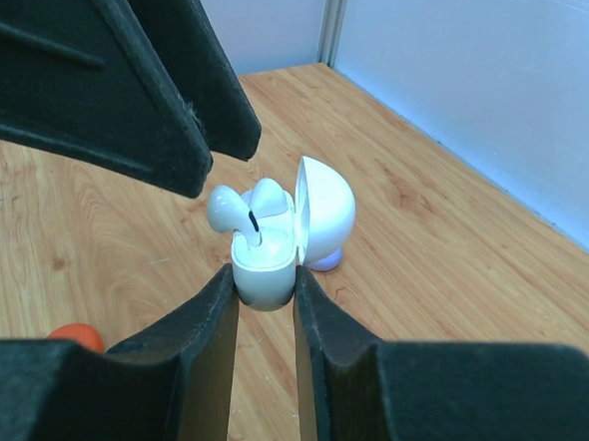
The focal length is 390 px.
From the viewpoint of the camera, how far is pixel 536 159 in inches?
22.56

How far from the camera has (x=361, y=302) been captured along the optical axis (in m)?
0.417

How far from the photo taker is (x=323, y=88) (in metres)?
0.773

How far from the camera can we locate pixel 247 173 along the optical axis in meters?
0.551

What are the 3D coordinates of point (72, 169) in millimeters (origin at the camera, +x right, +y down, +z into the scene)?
(-300, -69, 512)

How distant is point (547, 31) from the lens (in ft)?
1.683

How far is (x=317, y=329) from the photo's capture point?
0.085 meters

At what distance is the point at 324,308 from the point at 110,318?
33.2cm

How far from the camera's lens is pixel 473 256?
0.488 metres

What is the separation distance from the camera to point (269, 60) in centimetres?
82.0

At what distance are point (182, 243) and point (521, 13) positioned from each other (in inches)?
21.30

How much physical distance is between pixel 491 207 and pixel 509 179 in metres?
0.089

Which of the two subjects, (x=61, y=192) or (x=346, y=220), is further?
(x=61, y=192)

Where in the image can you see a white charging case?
(263, 270)

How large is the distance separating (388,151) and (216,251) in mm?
346

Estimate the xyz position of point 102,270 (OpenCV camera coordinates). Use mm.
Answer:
(-204, 53, 404)

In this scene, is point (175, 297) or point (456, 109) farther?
point (456, 109)

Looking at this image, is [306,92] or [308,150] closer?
[308,150]
